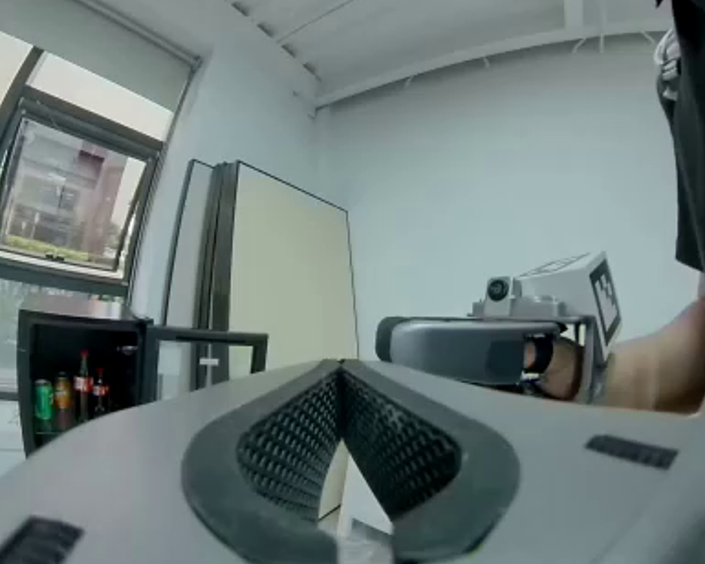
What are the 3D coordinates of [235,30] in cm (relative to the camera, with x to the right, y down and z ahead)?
(-75.4, -159.7, 123.4)

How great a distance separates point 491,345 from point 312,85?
94.11 inches

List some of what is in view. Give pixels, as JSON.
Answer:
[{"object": "fridge", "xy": [77, 390]}]

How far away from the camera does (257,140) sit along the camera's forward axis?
157.2 cm

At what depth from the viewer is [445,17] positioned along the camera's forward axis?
1198 millimetres

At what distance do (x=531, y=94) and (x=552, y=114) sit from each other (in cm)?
18.3

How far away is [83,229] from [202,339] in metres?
1.19

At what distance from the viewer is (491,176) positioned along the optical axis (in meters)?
1.39

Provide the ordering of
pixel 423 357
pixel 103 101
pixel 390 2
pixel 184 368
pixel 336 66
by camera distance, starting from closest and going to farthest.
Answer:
pixel 423 357 < pixel 184 368 < pixel 103 101 < pixel 390 2 < pixel 336 66

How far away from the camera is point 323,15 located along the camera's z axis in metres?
1.25

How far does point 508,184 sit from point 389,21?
1.28 m

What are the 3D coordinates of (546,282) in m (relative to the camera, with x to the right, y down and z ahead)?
(0.143, 0.005, 0.185)

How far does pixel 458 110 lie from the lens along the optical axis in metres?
1.47

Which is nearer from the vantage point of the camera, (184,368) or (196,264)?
(184,368)

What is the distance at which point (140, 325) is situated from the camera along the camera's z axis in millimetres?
709

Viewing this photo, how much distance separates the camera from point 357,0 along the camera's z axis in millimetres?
1140

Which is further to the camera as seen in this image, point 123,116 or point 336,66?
point 336,66

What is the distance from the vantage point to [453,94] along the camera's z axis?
148.9cm
